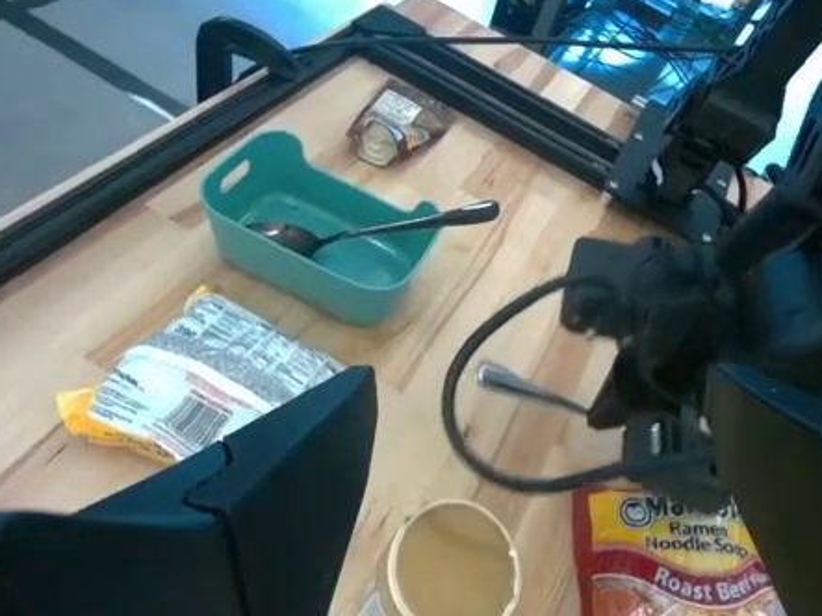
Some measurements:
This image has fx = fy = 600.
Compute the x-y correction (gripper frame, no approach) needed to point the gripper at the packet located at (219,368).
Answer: It's 16.7 cm to the left and 10.3 cm down in the gripper's frame.
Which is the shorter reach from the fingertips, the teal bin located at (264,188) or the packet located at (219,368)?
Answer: Pretty sure it's the packet.
